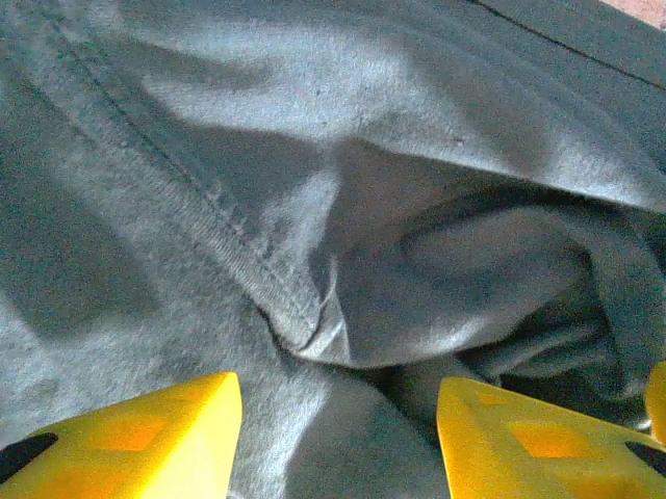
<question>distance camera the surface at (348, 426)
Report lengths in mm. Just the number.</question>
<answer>126</answer>
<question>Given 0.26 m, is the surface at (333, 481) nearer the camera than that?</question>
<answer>yes</answer>
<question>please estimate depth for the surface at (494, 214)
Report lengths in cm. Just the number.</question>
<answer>13</answer>
